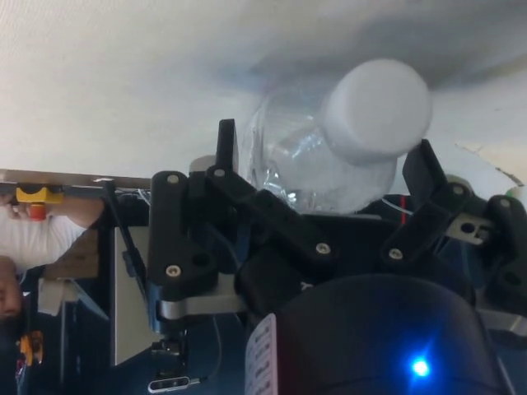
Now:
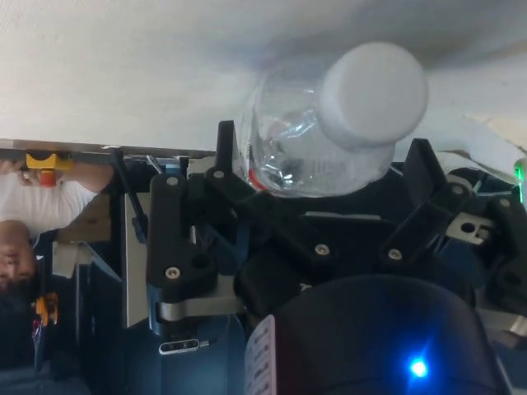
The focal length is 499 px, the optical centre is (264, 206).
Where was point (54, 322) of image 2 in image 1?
[39, 362]
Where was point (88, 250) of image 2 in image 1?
[75, 287]
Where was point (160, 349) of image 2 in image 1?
[150, 387]
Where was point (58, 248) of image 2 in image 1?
[45, 285]
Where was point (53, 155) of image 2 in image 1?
[44, 189]
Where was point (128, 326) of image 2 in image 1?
[116, 364]
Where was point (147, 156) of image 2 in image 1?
[139, 190]
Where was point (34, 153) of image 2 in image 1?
[25, 187]
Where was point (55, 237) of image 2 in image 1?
[42, 274]
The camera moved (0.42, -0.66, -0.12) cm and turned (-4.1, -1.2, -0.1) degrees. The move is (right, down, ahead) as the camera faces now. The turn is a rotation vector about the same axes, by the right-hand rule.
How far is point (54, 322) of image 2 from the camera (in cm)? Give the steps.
Match in image 1: (39, 362)
Lens distortion: small
Without the rotation = (39, 362) rotated by (4.1, 1.2, 0.1) degrees = (55, 322)
Disparity in x = 55 - 54 = 1 px, too small to triangulate
Depth ≈ 301.5 cm
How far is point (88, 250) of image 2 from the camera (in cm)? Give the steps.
Match in image 1: (75, 287)
Lens distortion: small
Without the rotation = (75, 287) rotated by (4.1, 1.2, 0.1) degrees = (88, 250)
Disparity in x = 88 - 88 = 0 px, too small to triangulate
Depth ≈ 337.6 cm
